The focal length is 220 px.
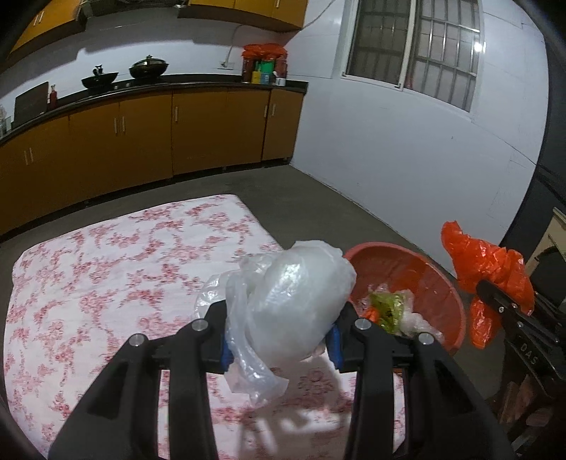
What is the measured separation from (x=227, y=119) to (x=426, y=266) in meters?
1.62

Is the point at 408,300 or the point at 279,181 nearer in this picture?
the point at 408,300

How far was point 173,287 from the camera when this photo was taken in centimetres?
26.6

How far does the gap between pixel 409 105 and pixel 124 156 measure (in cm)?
195.7

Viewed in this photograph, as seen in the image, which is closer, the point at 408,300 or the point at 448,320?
the point at 448,320

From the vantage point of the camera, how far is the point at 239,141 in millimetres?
1664

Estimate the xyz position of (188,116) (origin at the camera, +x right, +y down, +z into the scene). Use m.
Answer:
(-0.664, -0.816, 1.285)

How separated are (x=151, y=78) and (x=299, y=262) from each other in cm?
182.5

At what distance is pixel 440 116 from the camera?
93.1cm

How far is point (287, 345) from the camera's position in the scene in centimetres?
6.7

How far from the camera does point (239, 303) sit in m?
0.07

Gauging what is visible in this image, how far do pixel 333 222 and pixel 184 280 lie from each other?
1236 mm

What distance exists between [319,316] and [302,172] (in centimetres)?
209.0

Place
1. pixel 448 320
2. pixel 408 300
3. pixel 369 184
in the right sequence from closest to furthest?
pixel 448 320
pixel 408 300
pixel 369 184

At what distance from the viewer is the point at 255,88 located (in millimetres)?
1453

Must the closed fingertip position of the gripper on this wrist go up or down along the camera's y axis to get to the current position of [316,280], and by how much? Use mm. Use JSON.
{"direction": "up", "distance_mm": 17}

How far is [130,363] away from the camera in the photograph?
0.161 ft

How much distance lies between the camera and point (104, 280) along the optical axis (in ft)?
0.79

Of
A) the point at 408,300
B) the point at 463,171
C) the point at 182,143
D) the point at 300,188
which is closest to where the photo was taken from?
the point at 408,300

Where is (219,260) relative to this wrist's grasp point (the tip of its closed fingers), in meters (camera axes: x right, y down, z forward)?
(-0.096, 0.010, 0.191)

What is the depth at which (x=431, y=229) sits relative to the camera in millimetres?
1207

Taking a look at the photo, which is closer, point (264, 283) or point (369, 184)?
point (264, 283)

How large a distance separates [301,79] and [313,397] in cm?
221.9

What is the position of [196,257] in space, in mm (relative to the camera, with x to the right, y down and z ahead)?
(-132, 42, 318)

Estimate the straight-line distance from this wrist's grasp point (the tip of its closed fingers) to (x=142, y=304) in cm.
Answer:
22.0

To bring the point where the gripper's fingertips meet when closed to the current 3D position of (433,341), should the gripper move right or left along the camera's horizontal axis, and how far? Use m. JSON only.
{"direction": "right", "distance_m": 0.058}

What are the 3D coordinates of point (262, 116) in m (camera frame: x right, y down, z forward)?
(-0.161, -0.967, 1.645)
